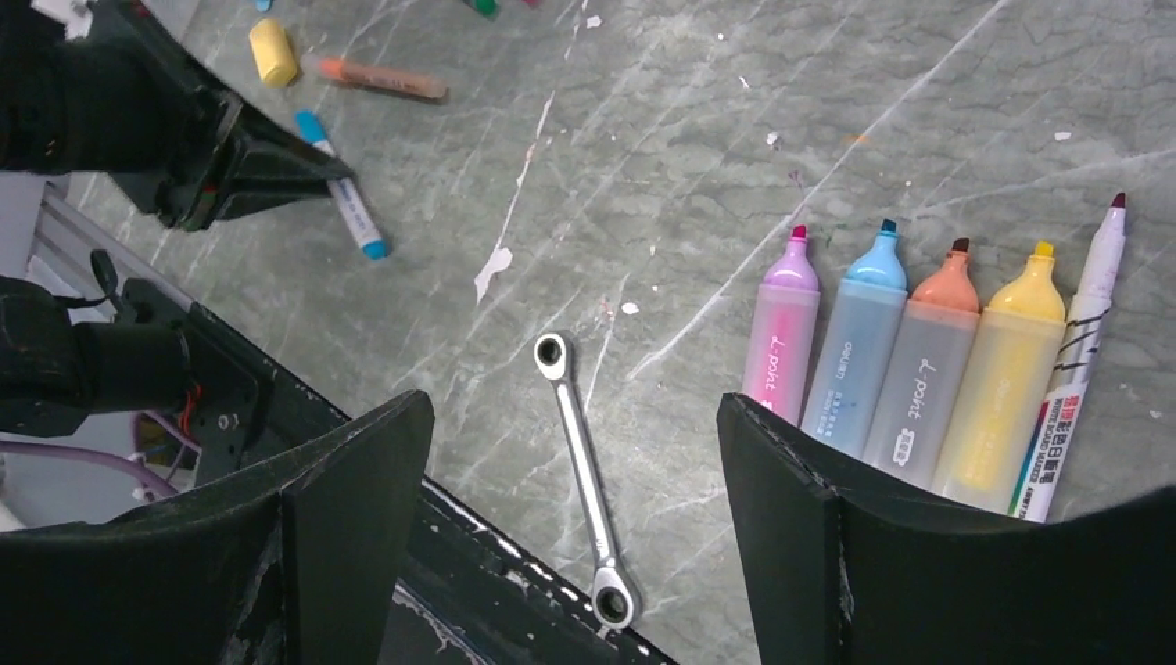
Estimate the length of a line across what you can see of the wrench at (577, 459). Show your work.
True span ≈ 13.9 cm
Edge pixels: (544, 334), (622, 627)
Apparent span = √((622 - 544)² + (627 - 334)²) = 303 px
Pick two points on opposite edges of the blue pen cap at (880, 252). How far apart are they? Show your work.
True span ≈ 2.5 cm
Edge pixels: (875, 285), (887, 219)
Apparent span = √((887 - 875)² + (285 - 219)²) = 67 px
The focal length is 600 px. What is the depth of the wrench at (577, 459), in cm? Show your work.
Distance from the camera = focal length · true span / apparent span = 600 · 13.9 / 303 = 27.5 cm
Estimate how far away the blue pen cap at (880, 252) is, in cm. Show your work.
Distance from the camera = focal length · true span / apparent span = 600 · 2.5 / 67 = 22.4 cm
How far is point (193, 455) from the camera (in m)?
0.445
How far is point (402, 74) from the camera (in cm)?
34.2
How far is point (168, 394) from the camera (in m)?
0.419
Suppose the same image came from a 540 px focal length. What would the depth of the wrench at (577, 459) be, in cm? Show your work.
Distance from the camera = focal length · true span / apparent span = 540 · 13.9 / 303 = 24.8 cm
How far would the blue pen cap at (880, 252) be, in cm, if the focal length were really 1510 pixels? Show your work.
Distance from the camera = focal length · true span / apparent span = 1510 · 2.5 / 67 = 56.3 cm
